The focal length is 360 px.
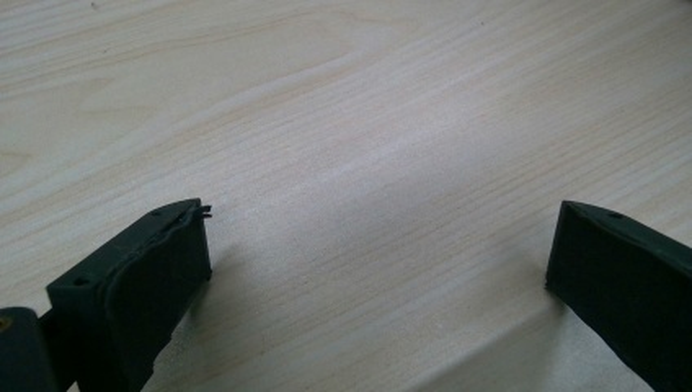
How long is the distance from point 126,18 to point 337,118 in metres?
0.102

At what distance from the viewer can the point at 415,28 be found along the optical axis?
14.2 centimetres

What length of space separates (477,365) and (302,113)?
93mm

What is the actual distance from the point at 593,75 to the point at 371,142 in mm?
89

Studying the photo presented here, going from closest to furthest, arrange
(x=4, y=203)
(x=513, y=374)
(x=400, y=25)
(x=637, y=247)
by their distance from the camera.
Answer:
(x=637, y=247), (x=513, y=374), (x=4, y=203), (x=400, y=25)

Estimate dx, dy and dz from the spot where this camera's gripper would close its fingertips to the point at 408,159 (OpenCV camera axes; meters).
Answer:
(0.011, -0.019, 0.002)

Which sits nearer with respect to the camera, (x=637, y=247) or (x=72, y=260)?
(x=637, y=247)

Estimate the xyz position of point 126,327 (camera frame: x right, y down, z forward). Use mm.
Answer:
(-38, 22, 60)

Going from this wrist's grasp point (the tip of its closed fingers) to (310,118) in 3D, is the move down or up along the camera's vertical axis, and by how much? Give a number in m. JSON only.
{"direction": "up", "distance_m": 0.034}

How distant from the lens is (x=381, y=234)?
0.105 metres

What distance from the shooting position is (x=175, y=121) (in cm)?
12.3

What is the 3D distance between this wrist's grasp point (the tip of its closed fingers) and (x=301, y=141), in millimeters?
36

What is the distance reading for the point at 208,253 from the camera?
9.9 centimetres

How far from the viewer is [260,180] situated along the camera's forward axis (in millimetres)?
112

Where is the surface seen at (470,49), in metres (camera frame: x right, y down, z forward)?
(0.048, -0.057, 0.137)

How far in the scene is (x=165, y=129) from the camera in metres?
0.121

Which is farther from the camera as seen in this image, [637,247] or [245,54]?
[245,54]

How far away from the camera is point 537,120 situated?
122 mm

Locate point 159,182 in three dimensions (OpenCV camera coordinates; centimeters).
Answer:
(-6.0, -0.5, 11.3)

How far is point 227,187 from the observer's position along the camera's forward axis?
11.2 cm

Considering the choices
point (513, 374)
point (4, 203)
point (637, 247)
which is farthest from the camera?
point (4, 203)

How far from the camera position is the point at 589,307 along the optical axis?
0.249 feet

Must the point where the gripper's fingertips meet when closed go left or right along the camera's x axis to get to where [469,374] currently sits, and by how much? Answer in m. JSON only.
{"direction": "right", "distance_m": 0.021}

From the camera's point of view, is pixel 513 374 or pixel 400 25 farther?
pixel 400 25

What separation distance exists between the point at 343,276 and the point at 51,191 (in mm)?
97

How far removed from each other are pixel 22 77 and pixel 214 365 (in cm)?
13.2

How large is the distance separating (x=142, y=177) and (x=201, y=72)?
46 mm
